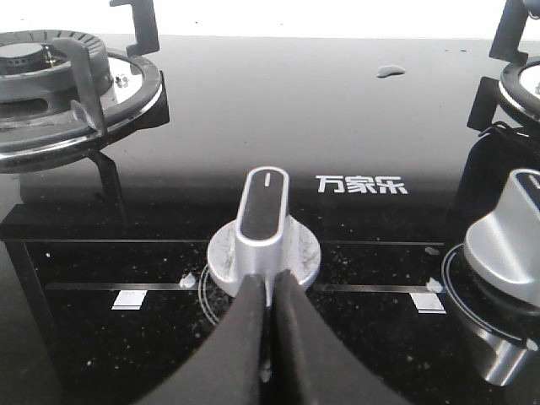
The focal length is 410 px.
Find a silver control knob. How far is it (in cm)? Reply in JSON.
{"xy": [265, 242], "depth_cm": 12.9}
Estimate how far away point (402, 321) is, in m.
0.155
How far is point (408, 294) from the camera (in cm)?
16.5
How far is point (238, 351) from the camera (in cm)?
7.5
